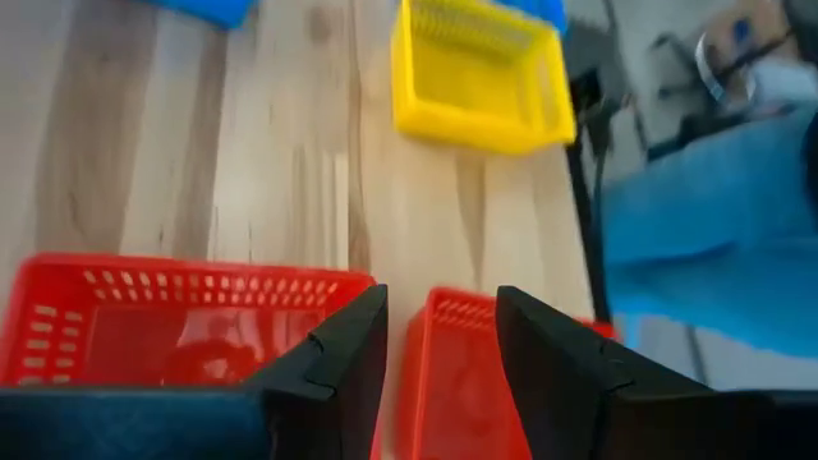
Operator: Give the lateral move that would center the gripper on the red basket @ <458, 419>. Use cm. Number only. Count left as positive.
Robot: -2.2
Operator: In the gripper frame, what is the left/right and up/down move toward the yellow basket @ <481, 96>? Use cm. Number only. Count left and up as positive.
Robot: -5.5, 4.4
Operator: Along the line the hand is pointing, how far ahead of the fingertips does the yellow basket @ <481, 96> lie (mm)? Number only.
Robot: 319
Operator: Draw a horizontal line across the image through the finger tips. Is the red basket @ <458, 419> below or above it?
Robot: below
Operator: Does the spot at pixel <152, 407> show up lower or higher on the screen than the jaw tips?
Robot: lower
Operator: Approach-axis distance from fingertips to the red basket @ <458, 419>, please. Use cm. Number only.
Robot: 13.2
